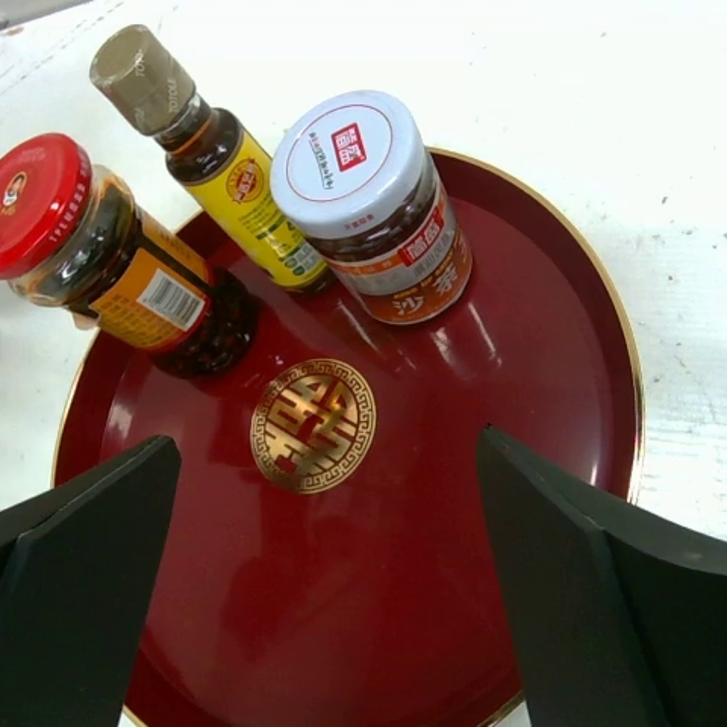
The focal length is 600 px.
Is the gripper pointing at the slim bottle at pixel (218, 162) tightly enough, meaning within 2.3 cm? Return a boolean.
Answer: false
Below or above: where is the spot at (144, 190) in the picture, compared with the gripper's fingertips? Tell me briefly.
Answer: The spot at (144, 190) appears above the gripper's fingertips in the picture.
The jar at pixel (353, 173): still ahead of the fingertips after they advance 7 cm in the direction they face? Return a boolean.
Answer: true
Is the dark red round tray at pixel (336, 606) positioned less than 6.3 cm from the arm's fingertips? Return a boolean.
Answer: false
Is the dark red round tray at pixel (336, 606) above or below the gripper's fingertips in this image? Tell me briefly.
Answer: In the image, the dark red round tray at pixel (336, 606) is below the gripper's fingertips.
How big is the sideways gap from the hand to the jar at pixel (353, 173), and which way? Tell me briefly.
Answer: About 0.9 cm right.
